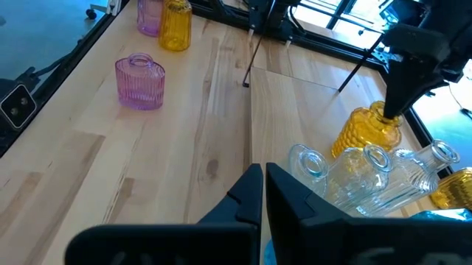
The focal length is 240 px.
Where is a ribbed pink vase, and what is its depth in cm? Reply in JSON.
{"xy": [140, 72], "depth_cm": 33.9}
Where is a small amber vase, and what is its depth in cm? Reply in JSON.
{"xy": [369, 129], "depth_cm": 33.3}
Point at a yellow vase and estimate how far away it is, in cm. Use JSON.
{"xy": [451, 197], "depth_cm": 42.7}
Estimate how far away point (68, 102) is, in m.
0.35
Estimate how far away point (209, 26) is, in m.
0.61
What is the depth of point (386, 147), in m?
0.33
